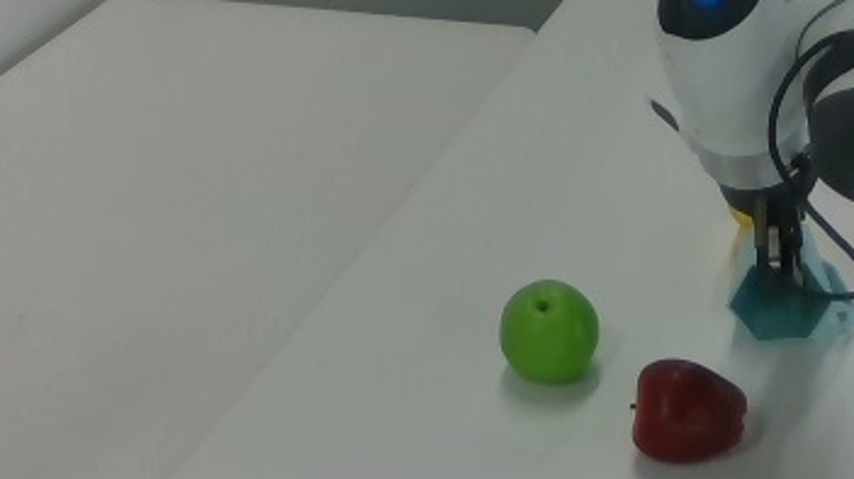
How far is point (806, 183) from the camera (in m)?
1.06
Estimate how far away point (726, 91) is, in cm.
92.5
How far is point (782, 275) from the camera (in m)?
1.10
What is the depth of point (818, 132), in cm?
90.2
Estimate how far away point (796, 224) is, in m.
1.12
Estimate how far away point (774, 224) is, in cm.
109.2
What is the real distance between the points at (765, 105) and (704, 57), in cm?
6.7
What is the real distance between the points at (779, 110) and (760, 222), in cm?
14.0
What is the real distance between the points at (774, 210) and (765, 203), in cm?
1.4
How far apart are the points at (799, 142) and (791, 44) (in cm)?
9.4
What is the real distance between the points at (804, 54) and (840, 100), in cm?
5.7
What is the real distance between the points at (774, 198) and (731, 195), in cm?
3.3
